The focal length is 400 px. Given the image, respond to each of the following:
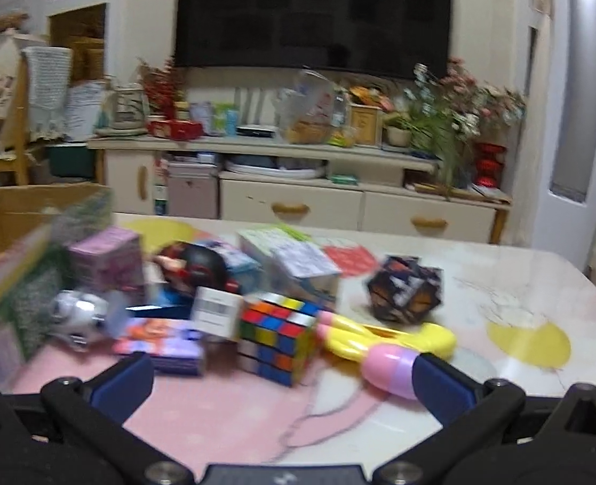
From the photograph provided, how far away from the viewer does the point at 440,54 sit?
4.795 ft

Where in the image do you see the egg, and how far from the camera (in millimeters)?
[386, 369], 292 millimeters

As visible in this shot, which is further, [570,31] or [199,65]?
[199,65]

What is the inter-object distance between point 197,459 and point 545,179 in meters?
1.51

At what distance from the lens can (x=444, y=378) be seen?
103 millimetres

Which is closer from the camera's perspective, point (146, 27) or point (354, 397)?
point (354, 397)

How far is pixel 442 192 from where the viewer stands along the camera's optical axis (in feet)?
4.74

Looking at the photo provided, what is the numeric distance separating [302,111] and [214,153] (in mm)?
366

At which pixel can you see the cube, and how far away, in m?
(279, 337), 0.294 m

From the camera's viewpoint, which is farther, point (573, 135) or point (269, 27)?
point (269, 27)

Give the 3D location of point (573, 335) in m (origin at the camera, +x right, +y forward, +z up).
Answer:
(0.333, 0.382, -0.106)

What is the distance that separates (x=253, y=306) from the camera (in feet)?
1.05

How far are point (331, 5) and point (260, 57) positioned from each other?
1.246 ft

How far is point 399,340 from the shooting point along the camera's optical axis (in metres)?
0.33

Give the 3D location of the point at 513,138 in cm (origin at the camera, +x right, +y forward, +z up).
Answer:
(96.3, 154.6, 47.6)

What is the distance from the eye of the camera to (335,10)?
56.53 inches

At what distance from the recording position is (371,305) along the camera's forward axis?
0.41 meters

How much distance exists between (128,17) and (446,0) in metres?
1.42

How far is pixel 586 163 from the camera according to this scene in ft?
3.91
